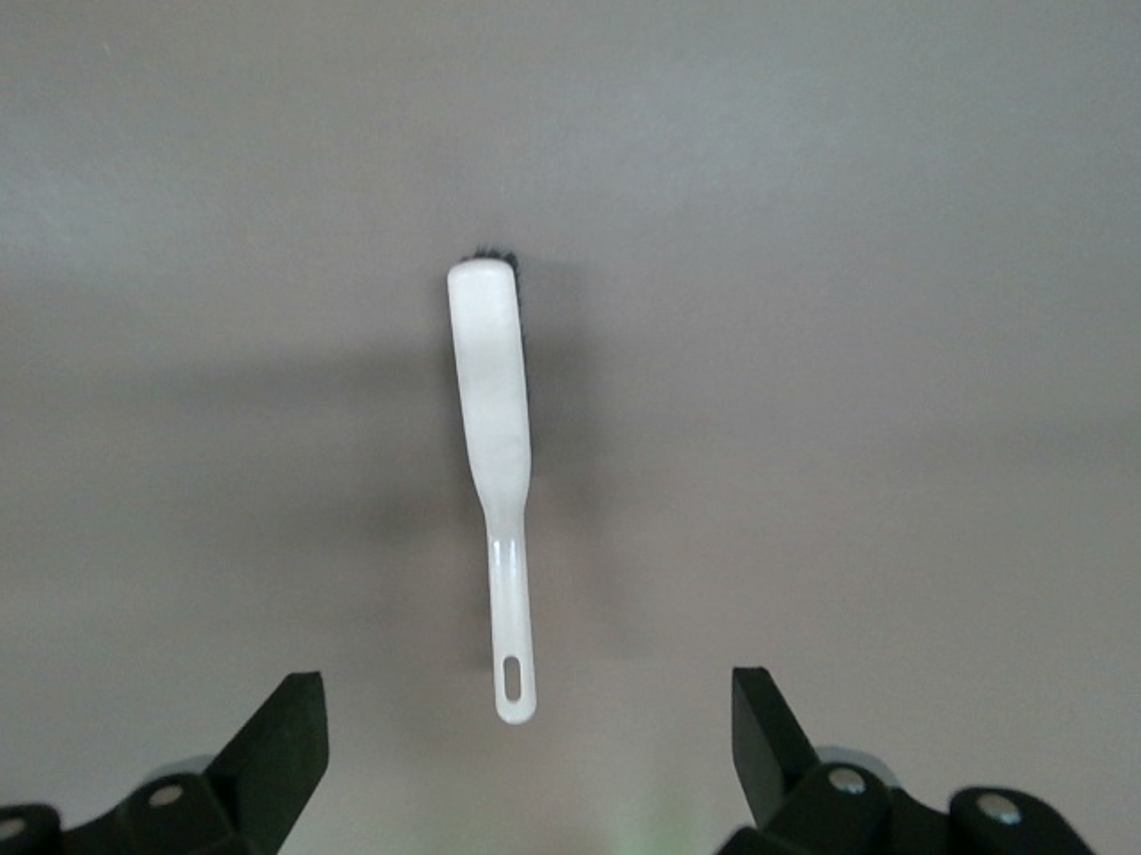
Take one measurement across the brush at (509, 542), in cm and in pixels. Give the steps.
Real span ~ 28.8 cm
Edges: (478, 257), (529, 719)
Span in pixels = sqrt((529 - 478)**2 + (719 - 257)**2) = 465 px
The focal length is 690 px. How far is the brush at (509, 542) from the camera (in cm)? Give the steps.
Depth = focal length * real span / span in pixels = 690 * 28.8 / 465 = 42.7 cm
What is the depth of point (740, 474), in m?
0.47
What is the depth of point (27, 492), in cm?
46.6
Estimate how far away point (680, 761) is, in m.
0.53
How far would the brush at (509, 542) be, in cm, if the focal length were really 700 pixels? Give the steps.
Depth = focal length * real span / span in pixels = 700 * 28.8 / 465 = 43.4 cm
